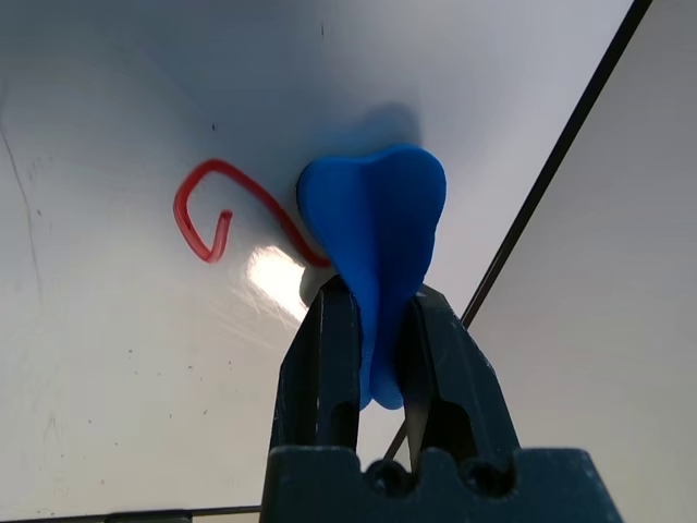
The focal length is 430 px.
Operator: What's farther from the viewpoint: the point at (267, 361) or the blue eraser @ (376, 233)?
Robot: The point at (267, 361) is further away.
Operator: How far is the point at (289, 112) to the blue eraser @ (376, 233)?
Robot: About 37 mm, straight-line.
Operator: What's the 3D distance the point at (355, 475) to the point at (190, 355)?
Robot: Approximately 99 mm.
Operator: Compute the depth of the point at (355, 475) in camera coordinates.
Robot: It's roughly 61 mm from the lens.
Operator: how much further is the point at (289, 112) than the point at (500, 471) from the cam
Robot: Roughly 43 mm farther from the camera.
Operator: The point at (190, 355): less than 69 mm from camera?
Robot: no
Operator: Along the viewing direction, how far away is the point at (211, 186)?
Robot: Looks like 112 mm.
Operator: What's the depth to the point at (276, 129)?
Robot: About 109 mm.
